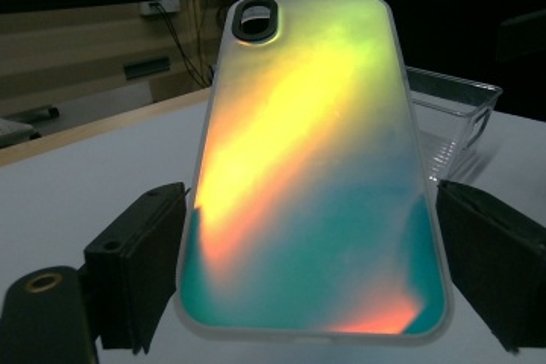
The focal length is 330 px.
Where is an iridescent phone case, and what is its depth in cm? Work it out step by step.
Position in the image: (313, 264)
Edges: (197, 171), (420, 171)
Size in the image = 420 − 197 = 223 px
True size ≈ 6.2 cm
Distance from the camera = focal length × true size ÷ size in the image = 330 × 6.2 ÷ 223 = 9.2 cm
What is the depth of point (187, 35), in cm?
151.7
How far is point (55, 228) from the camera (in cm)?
27.0
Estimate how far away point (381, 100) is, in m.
0.102
